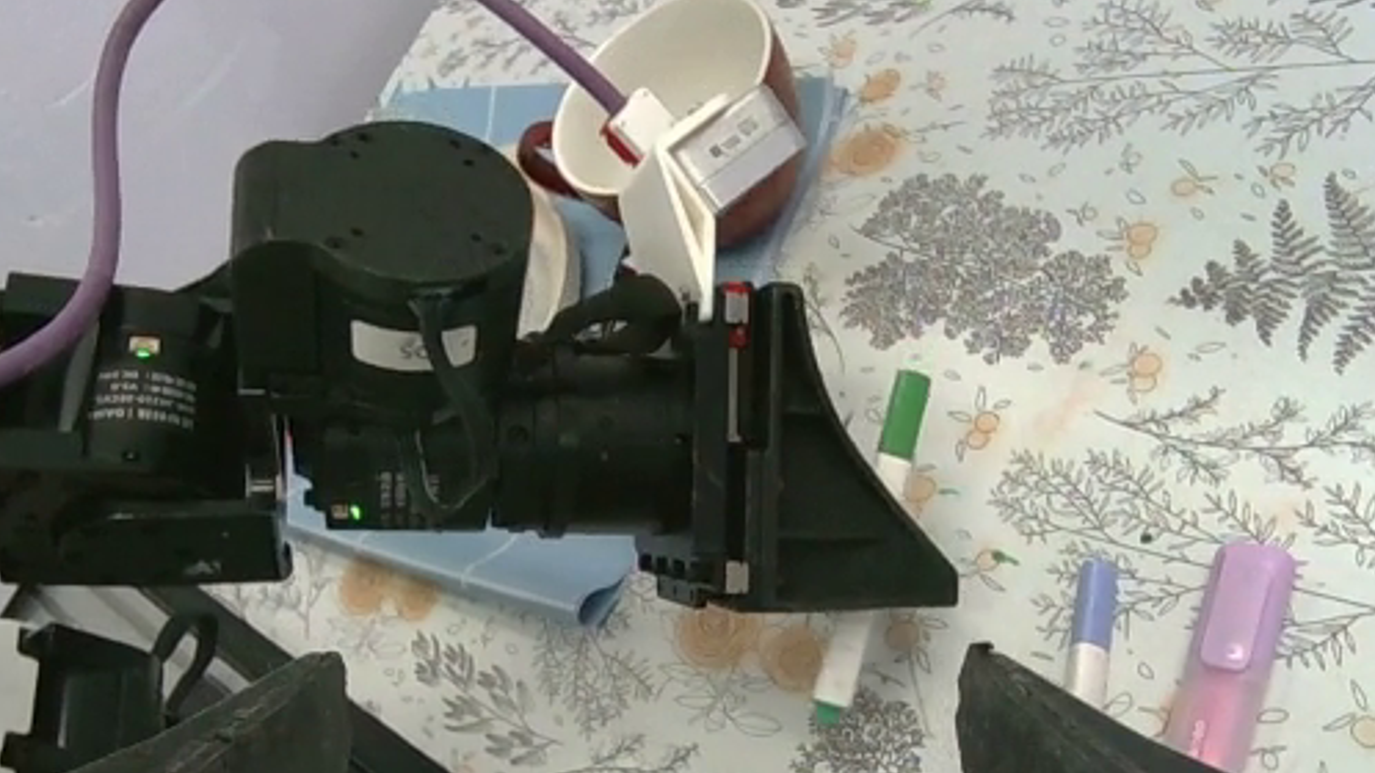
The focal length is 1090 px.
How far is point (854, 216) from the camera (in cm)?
50.1
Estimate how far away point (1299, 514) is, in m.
0.354
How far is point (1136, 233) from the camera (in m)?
0.424
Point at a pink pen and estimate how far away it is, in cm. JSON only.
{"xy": [1219, 708], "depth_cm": 33.0}
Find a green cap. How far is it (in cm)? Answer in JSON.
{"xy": [904, 412], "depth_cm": 41.5}
